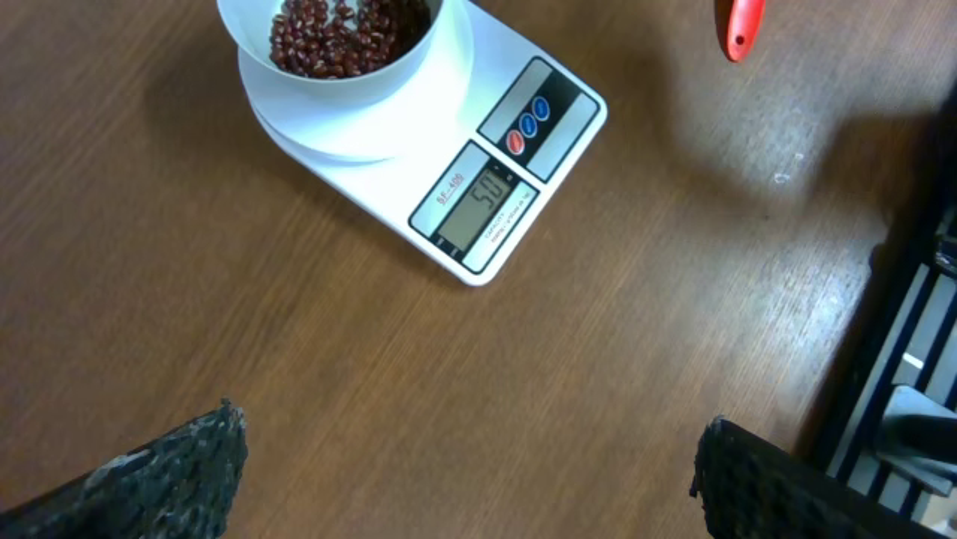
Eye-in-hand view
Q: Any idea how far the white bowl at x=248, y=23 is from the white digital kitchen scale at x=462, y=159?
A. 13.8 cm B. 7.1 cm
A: A.
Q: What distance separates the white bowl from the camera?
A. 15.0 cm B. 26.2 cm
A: B.
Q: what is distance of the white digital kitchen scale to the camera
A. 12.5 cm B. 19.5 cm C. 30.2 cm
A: C.
